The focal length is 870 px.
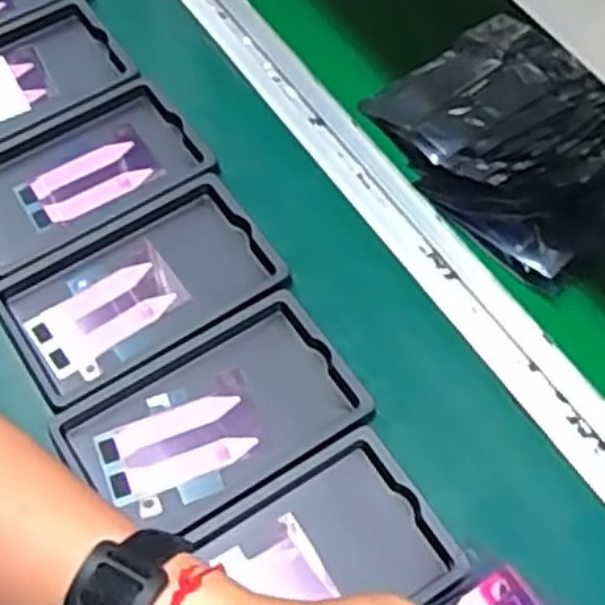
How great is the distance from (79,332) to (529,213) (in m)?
0.273

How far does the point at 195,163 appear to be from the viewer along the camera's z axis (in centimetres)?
55.4

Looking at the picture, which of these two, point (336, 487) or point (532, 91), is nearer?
point (336, 487)

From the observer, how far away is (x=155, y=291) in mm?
520

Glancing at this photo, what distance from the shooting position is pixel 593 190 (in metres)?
0.531

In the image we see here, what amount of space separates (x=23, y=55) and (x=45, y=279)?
0.188 m

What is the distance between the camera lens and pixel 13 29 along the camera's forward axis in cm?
61.1

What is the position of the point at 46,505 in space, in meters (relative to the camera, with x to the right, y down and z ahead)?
(-0.112, 0.089, 0.372)

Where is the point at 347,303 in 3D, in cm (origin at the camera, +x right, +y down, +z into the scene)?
(2.8, 0.1, 54.1)

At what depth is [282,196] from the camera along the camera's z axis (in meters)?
0.578

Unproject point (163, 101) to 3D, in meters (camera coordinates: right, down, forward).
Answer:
(-0.093, -0.134, 0.575)

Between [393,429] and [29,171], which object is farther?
[29,171]

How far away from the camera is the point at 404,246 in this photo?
0.560 metres

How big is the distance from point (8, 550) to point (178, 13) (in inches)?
16.84

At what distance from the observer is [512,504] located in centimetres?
48.0

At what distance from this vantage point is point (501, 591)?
368mm

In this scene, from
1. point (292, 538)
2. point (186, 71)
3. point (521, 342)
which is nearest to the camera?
point (292, 538)

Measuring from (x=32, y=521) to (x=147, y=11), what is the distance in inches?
16.32

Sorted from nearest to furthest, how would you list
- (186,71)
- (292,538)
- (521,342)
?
1. (292,538)
2. (521,342)
3. (186,71)

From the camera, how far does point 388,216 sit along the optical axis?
0.570 meters

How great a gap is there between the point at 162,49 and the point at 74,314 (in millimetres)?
218

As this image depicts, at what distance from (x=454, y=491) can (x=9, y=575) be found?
241 mm
